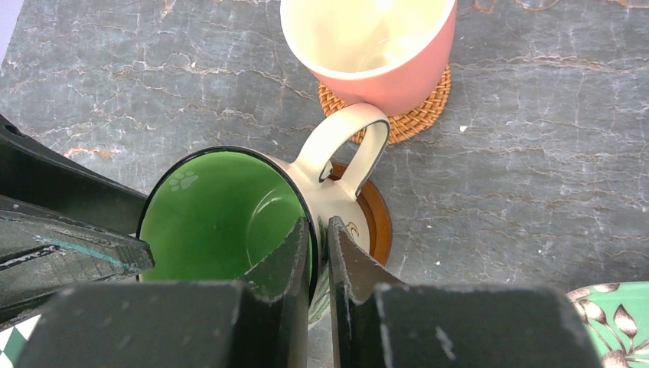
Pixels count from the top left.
<question>Find the real distance, not the image one, between pixel 488,257 and pixel 537,239.</question>
<answer>3.2 cm</answer>
<question>is pixel 558,261 further away than 11 cm from cam</question>
<answer>Yes</answer>
<question>Is distance camera to pixel 579,93 smaller than 50 cm?</question>
<answer>Yes</answer>
<question>please estimate depth for pixel 327,163</question>
<answer>16.5 cm</answer>
<question>what depth is pixel 23,79 at</question>
<answer>41.2 cm</answer>
<question>What's the camera's distance to pixel 58,231?</question>
<answer>12.8 cm</answer>
